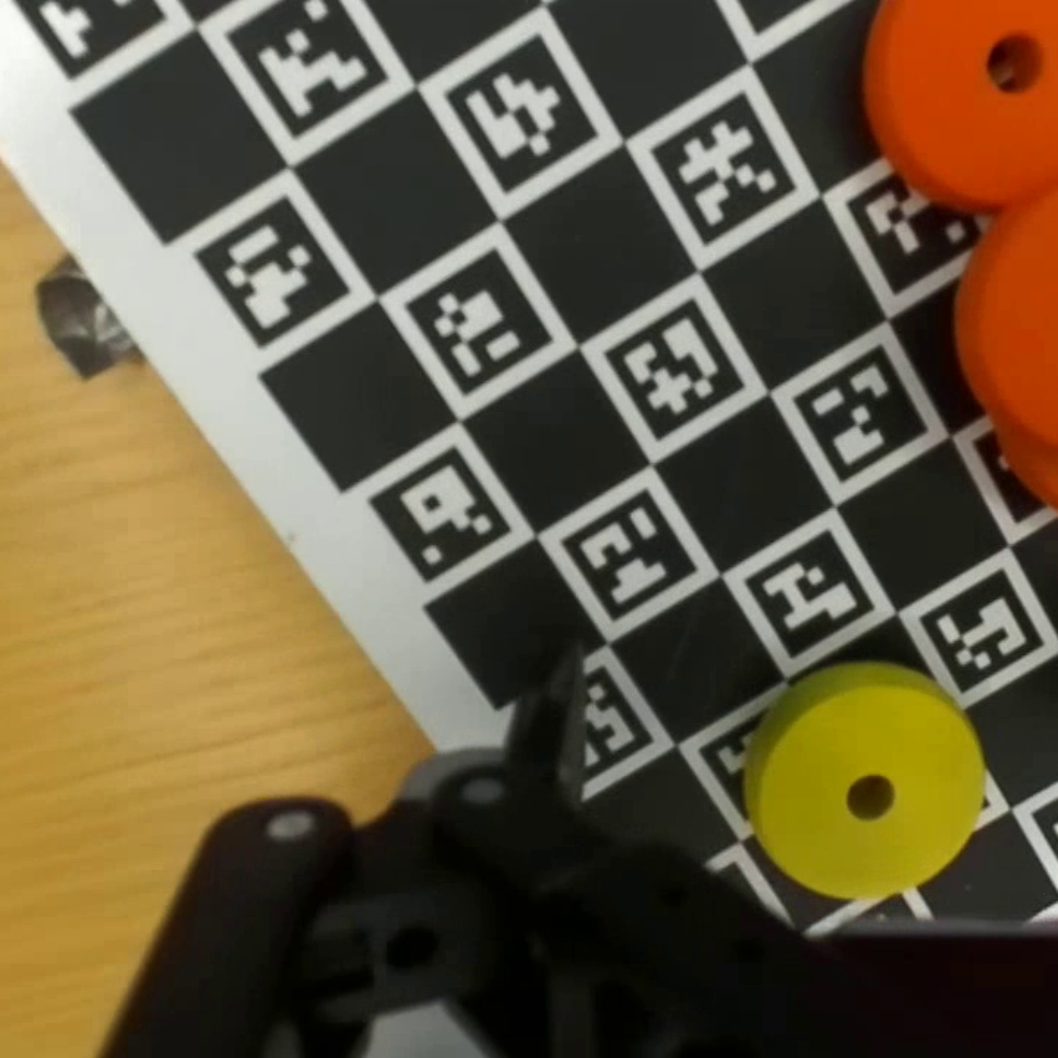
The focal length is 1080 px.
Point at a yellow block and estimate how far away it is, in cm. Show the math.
Position in the image: (867, 751)
Endpoints: (745, 781), (983, 781)
Size in pixels = 983 − 745 = 238 px
Actual size ≈ 3.6 cm
Distance = focal length × actual size / size in pixels = 1080 × 3.6 / 238 = 16.3 cm
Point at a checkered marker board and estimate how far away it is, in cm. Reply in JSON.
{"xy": [522, 262], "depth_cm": 14.9}
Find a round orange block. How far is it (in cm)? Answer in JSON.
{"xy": [1004, 78], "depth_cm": 14.5}
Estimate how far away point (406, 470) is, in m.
0.154
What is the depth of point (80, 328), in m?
0.159
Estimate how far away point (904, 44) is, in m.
0.137
